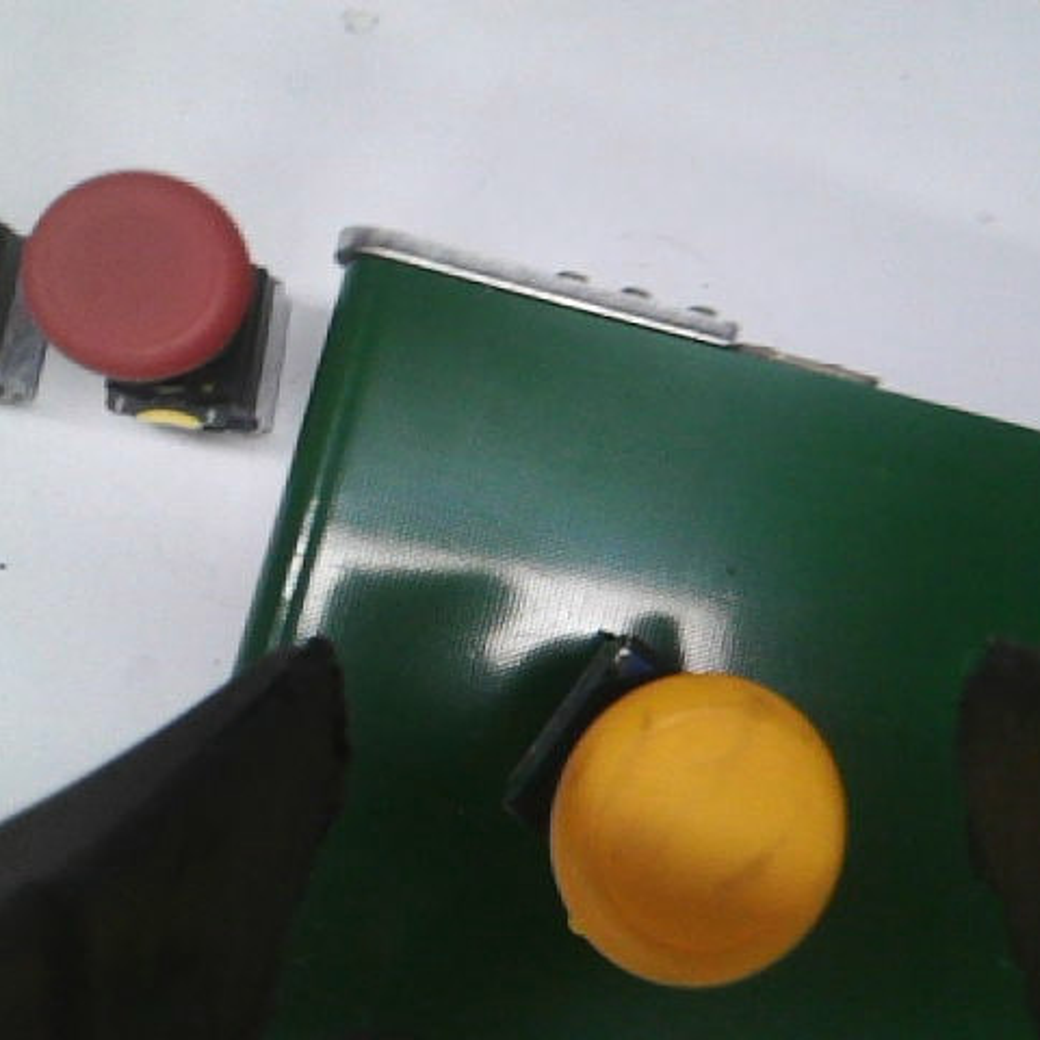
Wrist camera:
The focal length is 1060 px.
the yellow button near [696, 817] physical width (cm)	3.9
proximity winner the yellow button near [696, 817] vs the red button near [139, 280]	yellow button
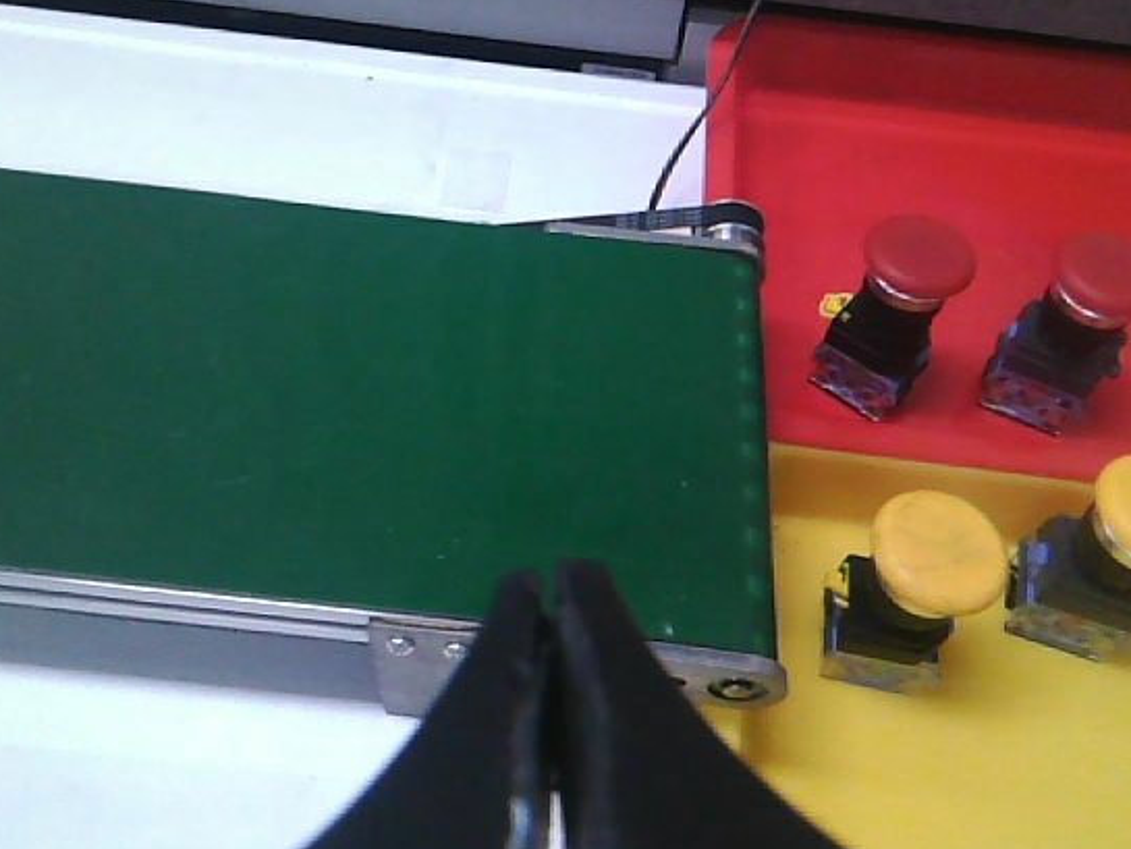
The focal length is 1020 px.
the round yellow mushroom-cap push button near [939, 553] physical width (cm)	3.7
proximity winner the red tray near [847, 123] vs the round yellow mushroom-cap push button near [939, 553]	round yellow mushroom-cap push button
